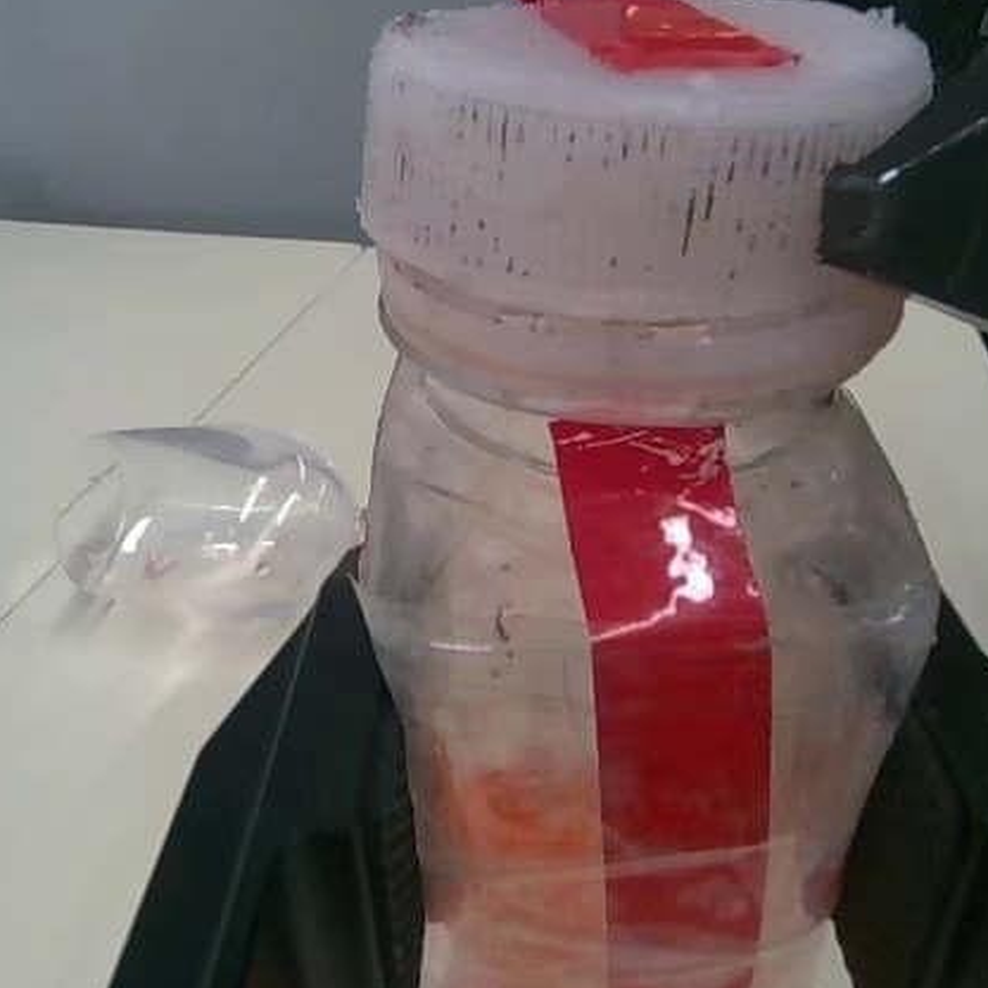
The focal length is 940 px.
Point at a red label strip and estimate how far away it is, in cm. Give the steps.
Location: (649, 495)
Endpoints: (597, 732), (770, 715)
Span in the image = √((770 - 597)² + (732 - 715)²) = 174 px
Real span ≈ 1.1 cm
Distance = focal length · real span / span in the image = 940 · 1.1 / 174 = 5.9 cm
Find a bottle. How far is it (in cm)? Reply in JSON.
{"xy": [649, 590], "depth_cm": 5.7}
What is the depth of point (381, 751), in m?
0.061
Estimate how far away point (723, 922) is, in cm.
6.8
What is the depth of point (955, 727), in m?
0.061
